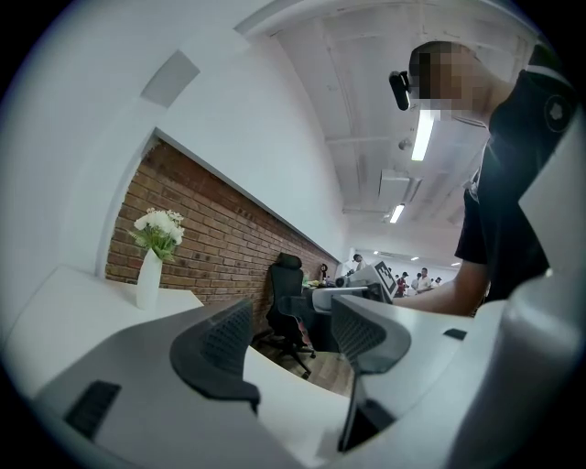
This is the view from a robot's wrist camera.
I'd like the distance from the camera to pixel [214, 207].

818 millimeters.

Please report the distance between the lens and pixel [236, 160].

760 millimeters.

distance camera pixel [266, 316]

1215 millimeters.

